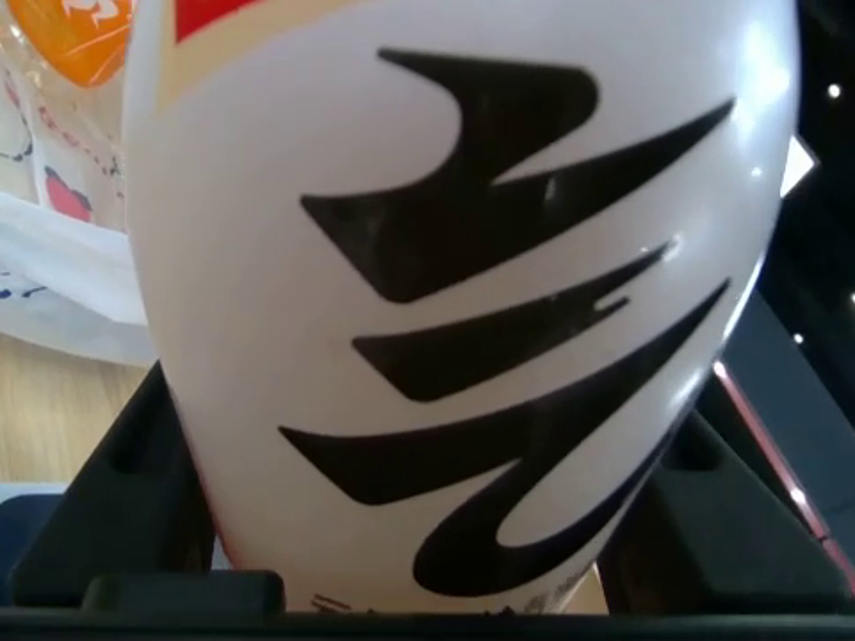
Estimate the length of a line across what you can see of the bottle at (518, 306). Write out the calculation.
Physical size ≈ 6.5 cm
Edge pixels: (146, 306), (743, 306)
Size in pixels = 743 − 146 = 597 px
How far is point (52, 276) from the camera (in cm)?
19.3
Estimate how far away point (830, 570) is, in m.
0.07
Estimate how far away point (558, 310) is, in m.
0.06
